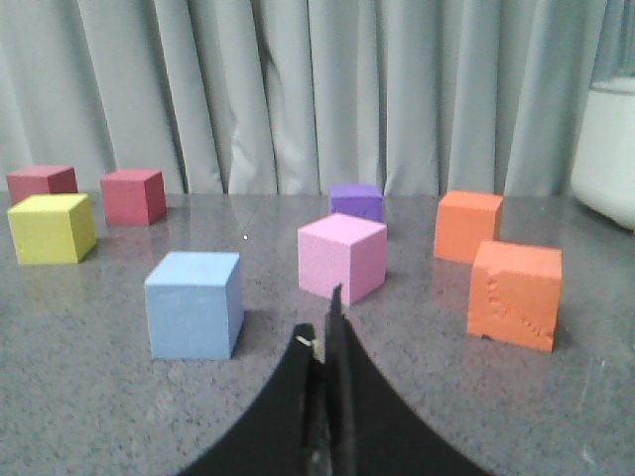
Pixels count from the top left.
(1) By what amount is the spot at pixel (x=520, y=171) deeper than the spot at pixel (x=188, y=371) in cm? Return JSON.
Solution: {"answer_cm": 40}
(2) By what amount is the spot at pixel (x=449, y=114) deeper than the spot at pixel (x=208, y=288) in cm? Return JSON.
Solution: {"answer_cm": 39}
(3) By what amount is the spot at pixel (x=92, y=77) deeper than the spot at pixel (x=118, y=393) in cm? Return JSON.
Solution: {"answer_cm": 43}
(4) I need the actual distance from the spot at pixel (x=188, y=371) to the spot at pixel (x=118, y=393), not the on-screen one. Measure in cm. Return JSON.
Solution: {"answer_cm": 5}
